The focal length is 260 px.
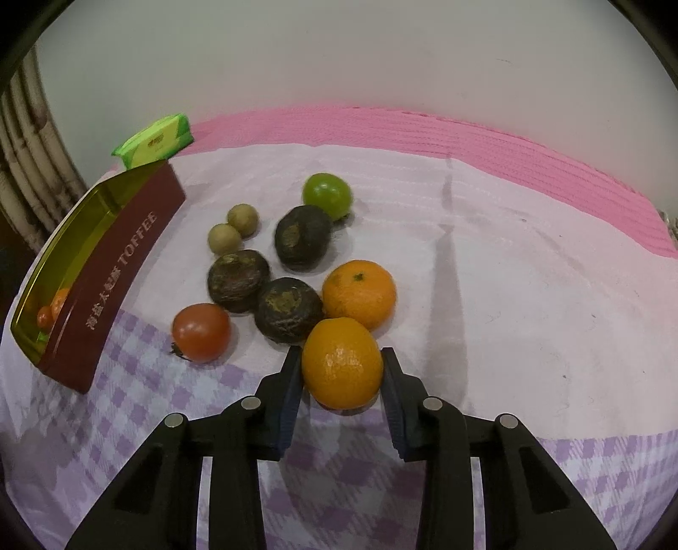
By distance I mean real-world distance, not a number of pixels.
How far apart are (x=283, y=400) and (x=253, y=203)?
0.181 metres

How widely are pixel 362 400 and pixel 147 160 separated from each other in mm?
441

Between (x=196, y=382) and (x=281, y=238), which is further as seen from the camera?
(x=281, y=238)

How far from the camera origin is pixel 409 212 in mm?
186

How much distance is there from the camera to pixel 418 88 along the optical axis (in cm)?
28.7

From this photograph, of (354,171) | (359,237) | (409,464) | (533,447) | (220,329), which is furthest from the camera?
(354,171)

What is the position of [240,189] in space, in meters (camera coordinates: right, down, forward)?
(-0.096, -0.092, 0.229)

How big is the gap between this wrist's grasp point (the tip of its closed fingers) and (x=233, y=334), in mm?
64

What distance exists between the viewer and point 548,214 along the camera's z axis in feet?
0.604

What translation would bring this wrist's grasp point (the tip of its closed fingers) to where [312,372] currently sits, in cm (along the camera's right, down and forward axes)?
(-1.2, -0.2, -3.0)

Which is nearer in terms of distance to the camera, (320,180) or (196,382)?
(196,382)

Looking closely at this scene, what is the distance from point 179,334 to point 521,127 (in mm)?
468

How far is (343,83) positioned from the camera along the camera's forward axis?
31.1 cm

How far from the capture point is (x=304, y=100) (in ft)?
1.149

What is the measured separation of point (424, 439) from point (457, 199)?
0.609ft

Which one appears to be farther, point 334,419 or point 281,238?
point 281,238

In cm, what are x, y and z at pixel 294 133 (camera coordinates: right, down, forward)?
(-5.9, -20.0, 29.9)

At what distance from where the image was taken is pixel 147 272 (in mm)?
178

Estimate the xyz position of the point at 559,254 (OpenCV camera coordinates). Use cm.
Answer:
(18.0, -2.5, 15.6)

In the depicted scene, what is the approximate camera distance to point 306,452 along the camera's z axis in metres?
0.103

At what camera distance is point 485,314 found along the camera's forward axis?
13.3 cm

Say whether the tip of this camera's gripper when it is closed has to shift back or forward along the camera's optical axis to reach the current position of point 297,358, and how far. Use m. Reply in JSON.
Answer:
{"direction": "back", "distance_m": 0.023}

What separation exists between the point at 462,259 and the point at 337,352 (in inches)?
4.30

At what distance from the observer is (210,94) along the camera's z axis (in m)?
0.358

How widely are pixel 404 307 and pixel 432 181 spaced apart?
132mm

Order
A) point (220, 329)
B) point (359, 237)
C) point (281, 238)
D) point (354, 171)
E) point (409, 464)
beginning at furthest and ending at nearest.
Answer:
1. point (354, 171)
2. point (359, 237)
3. point (281, 238)
4. point (220, 329)
5. point (409, 464)

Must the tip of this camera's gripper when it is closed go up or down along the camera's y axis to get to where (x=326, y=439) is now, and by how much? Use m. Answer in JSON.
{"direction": "down", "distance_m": 0.035}
